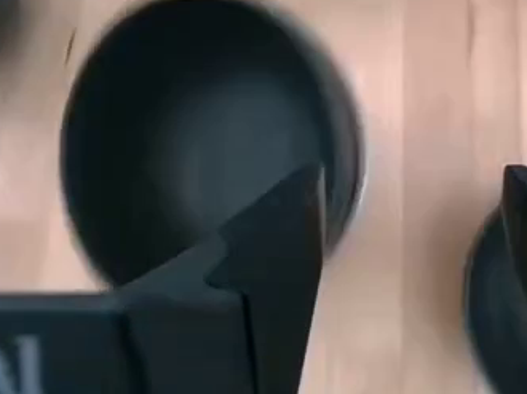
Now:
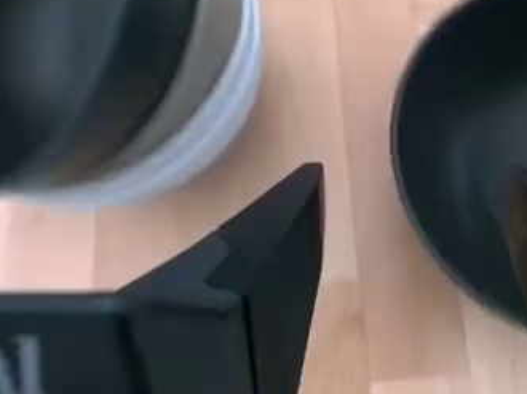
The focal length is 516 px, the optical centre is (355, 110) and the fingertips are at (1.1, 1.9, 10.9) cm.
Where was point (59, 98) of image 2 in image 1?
[198, 214]
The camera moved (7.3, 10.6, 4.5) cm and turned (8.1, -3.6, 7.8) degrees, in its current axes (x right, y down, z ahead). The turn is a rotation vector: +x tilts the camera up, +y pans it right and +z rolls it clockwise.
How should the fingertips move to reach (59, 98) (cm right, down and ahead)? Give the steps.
In image 1: (198, 214)
Lens distortion: small
Corrected for the turn = (198, 214) rotated by (-8.1, 3.6, -7.8) degrees = (248, 309)
Disparity in y = 309 - 98 = 211 px
Pixels from centre = 309 - 110 = 199 px
Depth = (focal length * move down - pixels from centre * move ahead) / disparity = (516 * 10.6 - 199 * 4.5) / 211 = (5469.6 - 895.5) / 211 = 4574.1 / 211 = 21.7 cm
Right of the camera ~ -12.6 cm
Down from the camera ~ -0.5 cm
Offset = (right, down, depth) - fingertips = (-12.6, -0.5, 21.7) - (1.1, 1.9, 10.9) = (-13.7, -2.4, 10.8) cm
If I closed now, would that point be between the fingertips? no
